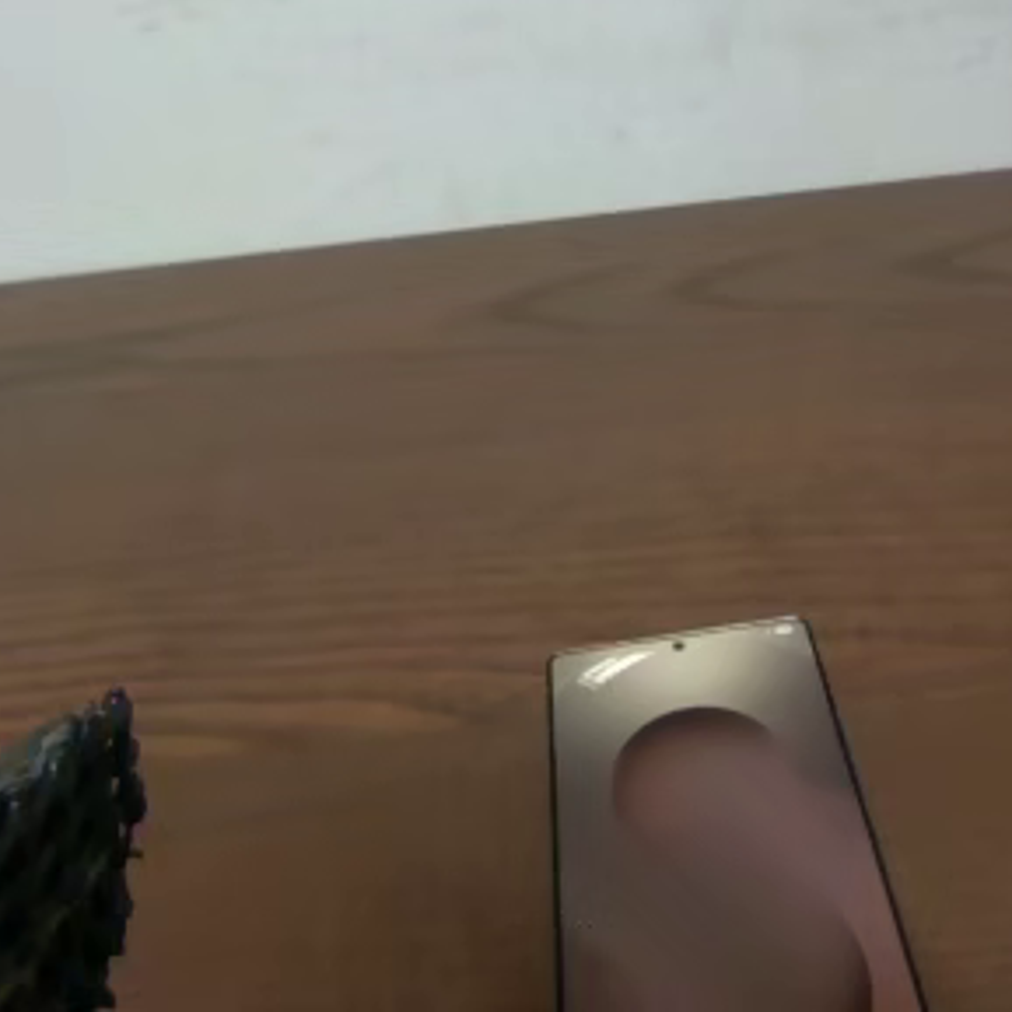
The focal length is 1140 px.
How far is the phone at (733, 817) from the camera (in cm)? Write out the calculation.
True size ≈ 7.7 cm
Edges: (553, 824), (868, 813)
Size in pixels = √((868 − 553)² + (824 − 813)²) = 315 px
Depth = focal length × true size ÷ size in pixels = 1140 × 7.7 ÷ 315 = 27.9 cm
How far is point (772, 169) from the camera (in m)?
0.616
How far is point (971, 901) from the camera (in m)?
0.261
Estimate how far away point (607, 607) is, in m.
0.357
